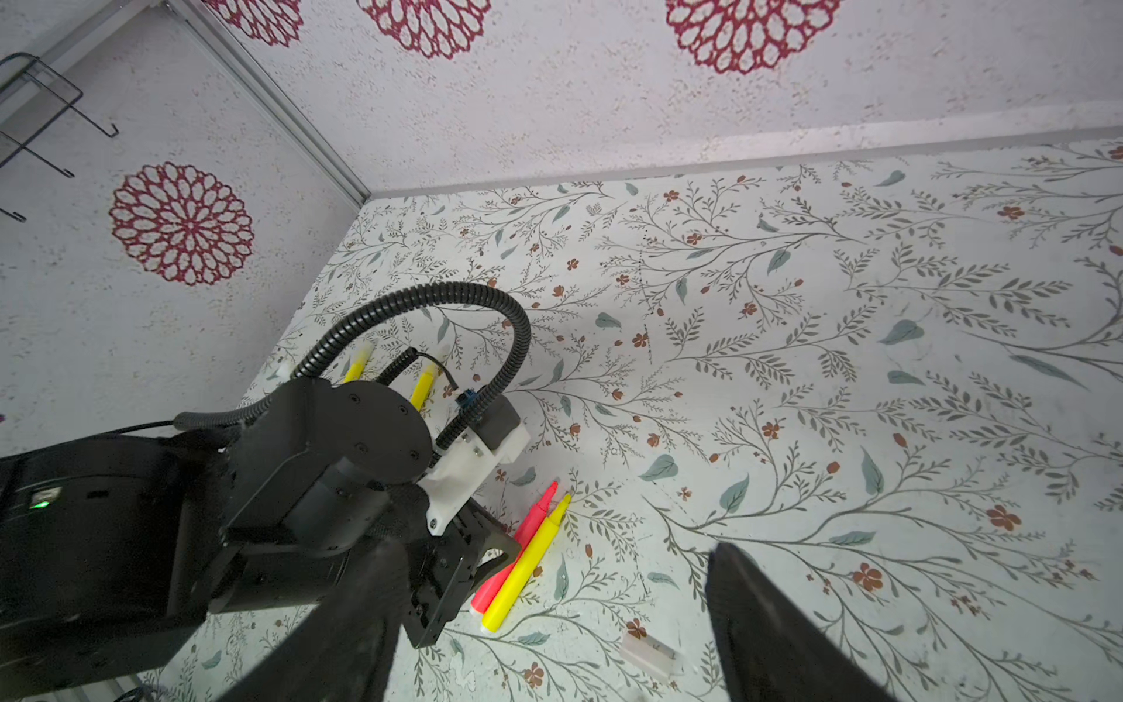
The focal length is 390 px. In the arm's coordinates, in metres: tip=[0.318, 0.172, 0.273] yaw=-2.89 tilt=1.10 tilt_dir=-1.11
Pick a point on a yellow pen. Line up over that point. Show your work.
Yellow pen: pixel (532, 554)
Spot straight below the gripper: (686, 604)
Gap right in the image ≈ -0.121 m
Gap up in the image ≈ 0.036 m
Image right, in the arm's axes = (cos(yaw), sin(yaw)) = (cos(-2.89), sin(-2.89)) = (-0.969, -0.249)
Image up, in the arm's axes = (-sin(yaw), cos(yaw)) = (0.249, -0.969)
Move = gap right * image right + gap up * image up = -0.121 * (-0.969, -0.249) + 0.036 * (0.249, -0.969) = (0.126, -0.005) m
Target = tip + move = (0.318, 0.172) + (0.126, -0.005) = (0.444, 0.167) m
Distance to move = sqrt(0.126^2 + (-0.005)^2) = 0.126 m
Already lined up (within 0.02 m)? 0.126 >= 0.02, so no
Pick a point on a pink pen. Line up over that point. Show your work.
Pink pen: pixel (540, 510)
Spot straight below the gripper: (686, 604)
Gap right in the image ≈ -0.114 m
Gap up in the image ≈ 0.070 m
Image right, in the arm's axes = (cos(yaw), sin(yaw)) = (cos(-2.89), sin(-2.89)) = (-0.969, -0.249)
Image up, in the arm's axes = (-sin(yaw), cos(yaw)) = (0.249, -0.969)
Move = gap right * image right + gap up * image up = -0.114 * (-0.969, -0.249) + 0.070 * (0.249, -0.969) = (0.128, -0.039) m
Target = tip + move = (0.318, 0.172) + (0.128, -0.039) = (0.446, 0.133) m
Distance to move = sqrt(0.128^2 + (-0.039)^2) = 0.134 m
Already lined up (within 0.02 m)? 0.134 >= 0.02, so no
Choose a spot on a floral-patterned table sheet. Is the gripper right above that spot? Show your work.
Floral-patterned table sheet: pixel (820, 376)
Spot straight below the gripper: (686, 604)
Gap right in the image ≈ 0.139 m
Gap up in the image ≈ 0.151 m
Image right, in the arm's axes = (cos(yaw), sin(yaw)) = (cos(-2.89), sin(-2.89)) = (-0.969, -0.249)
Image up, in the arm's axes = (-sin(yaw), cos(yaw)) = (0.249, -0.969)
Move = gap right * image right + gap up * image up = 0.139 * (-0.969, -0.249) + 0.151 * (0.249, -0.969) = (-0.097, -0.181) m
Target = tip + move = (0.318, 0.172) + (-0.097, -0.181) = (0.221, -0.009) m
Distance to move = sqrt((-0.097)^2 + (-0.181)^2) = 0.205 m
Lined up (within 0.02 m)? 0.205 >= 0.02, so no
